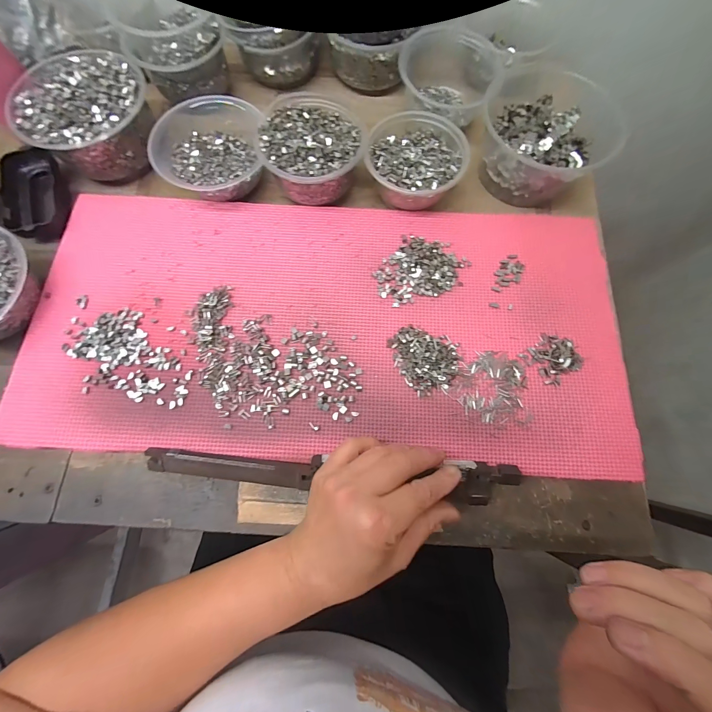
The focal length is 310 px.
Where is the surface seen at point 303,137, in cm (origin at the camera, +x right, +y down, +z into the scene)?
(-5.3, -21.9, 31.6)

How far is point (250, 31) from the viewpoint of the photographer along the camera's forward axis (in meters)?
0.369

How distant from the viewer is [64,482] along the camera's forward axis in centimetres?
27.8

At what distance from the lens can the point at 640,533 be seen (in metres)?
0.274

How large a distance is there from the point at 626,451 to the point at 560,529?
0.090m

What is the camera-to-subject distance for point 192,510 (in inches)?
10.76

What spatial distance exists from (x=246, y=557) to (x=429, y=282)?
0.938ft

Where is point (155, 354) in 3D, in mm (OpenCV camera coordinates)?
(-189, -2, 296)

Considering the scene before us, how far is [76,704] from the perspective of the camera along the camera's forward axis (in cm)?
19.2

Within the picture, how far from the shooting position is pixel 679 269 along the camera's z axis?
2.561 feet

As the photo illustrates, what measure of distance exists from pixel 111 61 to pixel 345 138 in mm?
266

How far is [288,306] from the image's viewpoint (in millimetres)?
318

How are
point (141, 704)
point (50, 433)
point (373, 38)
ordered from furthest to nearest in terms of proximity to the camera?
point (373, 38), point (50, 433), point (141, 704)

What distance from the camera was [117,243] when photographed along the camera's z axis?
33.3cm

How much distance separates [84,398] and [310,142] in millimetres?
322

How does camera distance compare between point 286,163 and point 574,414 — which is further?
point 286,163

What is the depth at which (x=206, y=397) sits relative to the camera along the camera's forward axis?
286 mm

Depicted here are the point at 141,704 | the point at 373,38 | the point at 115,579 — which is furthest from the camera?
the point at 115,579

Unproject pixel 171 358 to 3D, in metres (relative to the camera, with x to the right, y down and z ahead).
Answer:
(-0.173, 0.002, 0.296)

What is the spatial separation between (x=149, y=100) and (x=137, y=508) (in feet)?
1.529

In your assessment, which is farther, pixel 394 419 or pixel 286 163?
pixel 286 163

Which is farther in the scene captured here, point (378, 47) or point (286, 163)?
point (378, 47)

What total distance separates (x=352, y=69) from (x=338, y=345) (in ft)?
1.150
